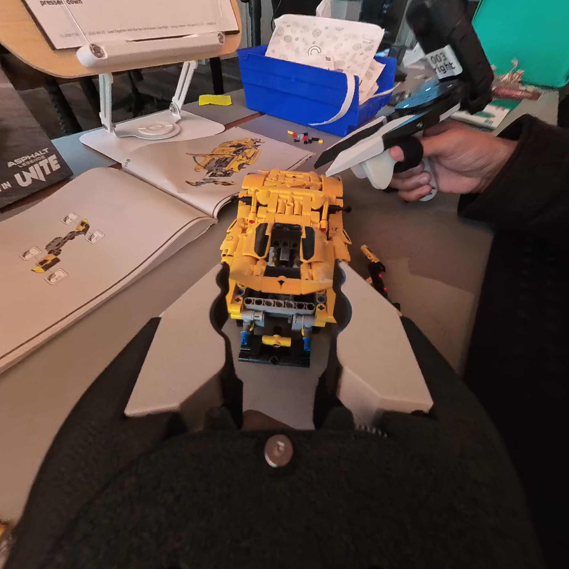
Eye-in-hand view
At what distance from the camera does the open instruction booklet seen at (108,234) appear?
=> About 26.9 cm from the camera.
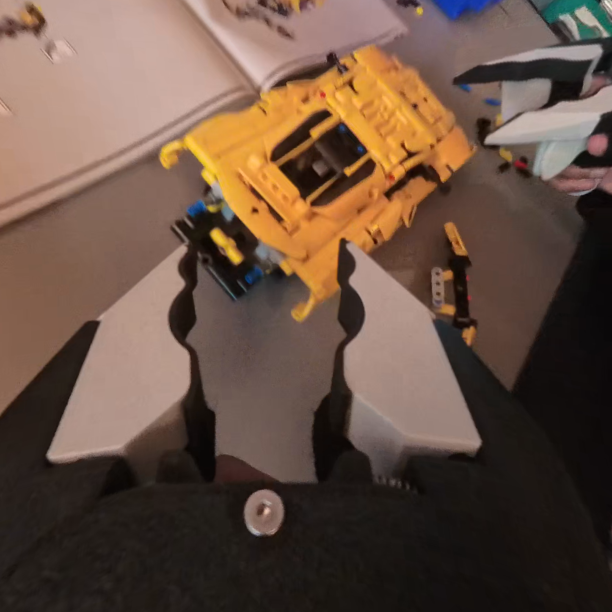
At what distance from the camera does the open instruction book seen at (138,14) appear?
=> About 20.0 cm from the camera.
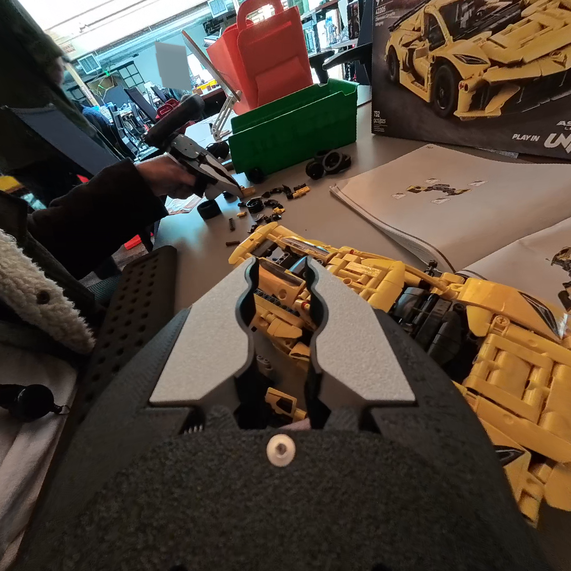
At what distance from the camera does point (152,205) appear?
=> About 46.4 cm from the camera.
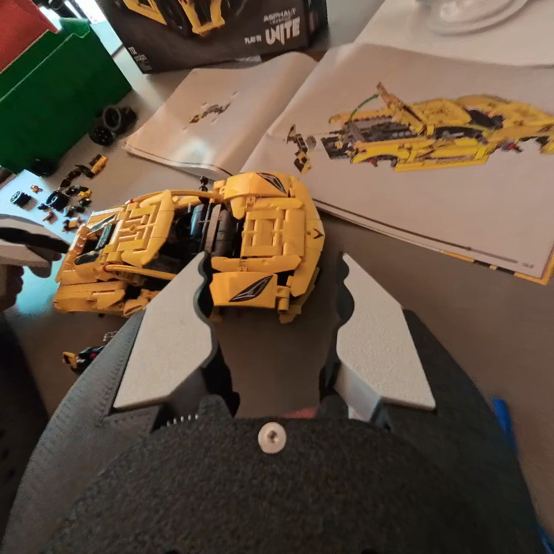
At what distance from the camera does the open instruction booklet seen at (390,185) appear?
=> About 20.0 cm from the camera.
